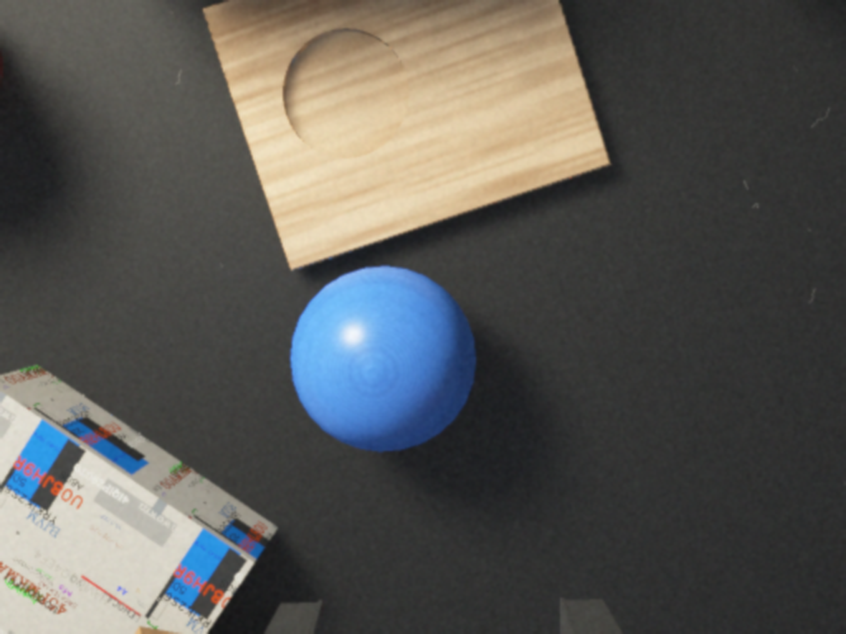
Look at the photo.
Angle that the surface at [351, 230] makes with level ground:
0°
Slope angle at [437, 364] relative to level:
38°
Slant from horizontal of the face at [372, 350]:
11°
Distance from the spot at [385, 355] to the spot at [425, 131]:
8.3 cm
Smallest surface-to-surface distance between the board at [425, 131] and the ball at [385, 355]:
1.3 cm
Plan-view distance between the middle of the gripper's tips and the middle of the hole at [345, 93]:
11.8 cm
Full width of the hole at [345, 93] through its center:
4.2 cm
